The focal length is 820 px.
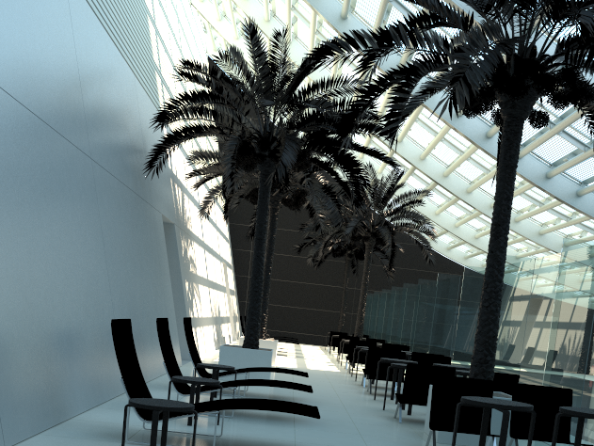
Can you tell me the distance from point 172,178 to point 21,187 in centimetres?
1266

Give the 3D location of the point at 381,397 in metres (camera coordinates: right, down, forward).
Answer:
(1.61, 3.25, 15.31)

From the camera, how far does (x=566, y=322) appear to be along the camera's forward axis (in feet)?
32.6

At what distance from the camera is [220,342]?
28.1 metres

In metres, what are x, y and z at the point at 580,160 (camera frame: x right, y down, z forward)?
(6.65, -1.43, 19.98)

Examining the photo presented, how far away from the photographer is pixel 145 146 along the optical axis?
56.9 feet

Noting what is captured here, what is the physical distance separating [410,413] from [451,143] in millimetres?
14363

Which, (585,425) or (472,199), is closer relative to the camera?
(585,425)

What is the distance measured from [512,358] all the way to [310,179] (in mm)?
7624

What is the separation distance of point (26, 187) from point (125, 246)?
488cm

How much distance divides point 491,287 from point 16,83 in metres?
5.92

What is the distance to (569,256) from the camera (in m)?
10.0

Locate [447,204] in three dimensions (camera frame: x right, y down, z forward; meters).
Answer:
(5.70, -0.66, 31.99)

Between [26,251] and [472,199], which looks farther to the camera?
[472,199]

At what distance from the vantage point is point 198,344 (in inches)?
844

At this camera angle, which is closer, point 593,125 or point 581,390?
point 581,390

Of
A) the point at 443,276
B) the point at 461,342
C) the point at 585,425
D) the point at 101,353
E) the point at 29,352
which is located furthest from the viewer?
the point at 443,276

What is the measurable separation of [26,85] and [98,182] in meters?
2.97

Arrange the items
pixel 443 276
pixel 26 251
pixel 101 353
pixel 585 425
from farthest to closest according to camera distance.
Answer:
pixel 443 276 → pixel 101 353 → pixel 585 425 → pixel 26 251

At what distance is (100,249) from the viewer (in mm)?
11613

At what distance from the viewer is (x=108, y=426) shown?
27.8 ft

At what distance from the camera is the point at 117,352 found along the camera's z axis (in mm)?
7650

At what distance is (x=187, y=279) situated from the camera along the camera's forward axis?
69.6 feet
